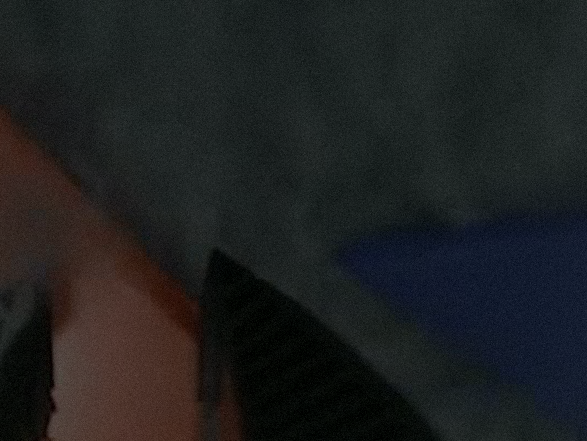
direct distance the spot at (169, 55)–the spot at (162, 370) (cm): 4
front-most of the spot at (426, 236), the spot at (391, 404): spot at (391, 404)
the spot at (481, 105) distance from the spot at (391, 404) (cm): 4
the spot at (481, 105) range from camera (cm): 12
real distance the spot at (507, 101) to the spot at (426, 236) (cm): 2
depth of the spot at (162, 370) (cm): 13
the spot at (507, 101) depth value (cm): 12
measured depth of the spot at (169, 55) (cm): 11
